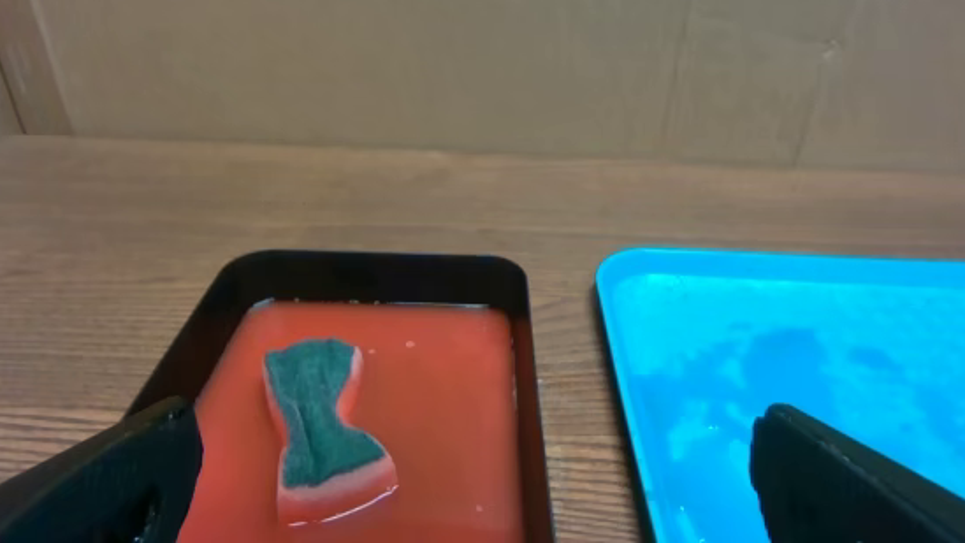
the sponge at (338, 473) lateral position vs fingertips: Left: 0.058 m
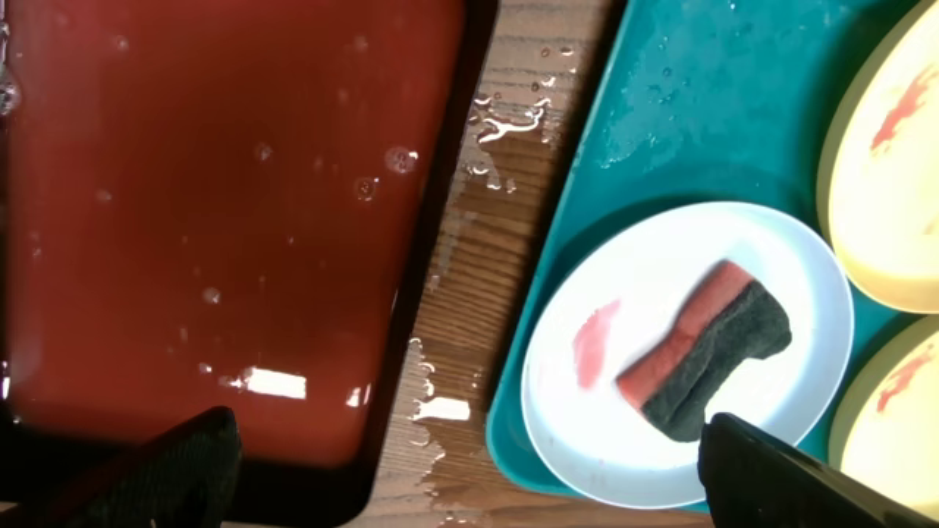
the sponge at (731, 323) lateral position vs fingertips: Right: 0.132 m
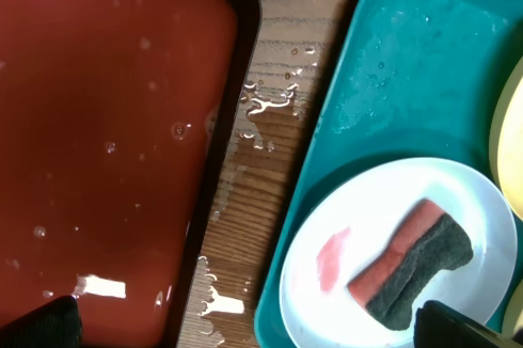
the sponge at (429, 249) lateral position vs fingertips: Right: 0.128 m
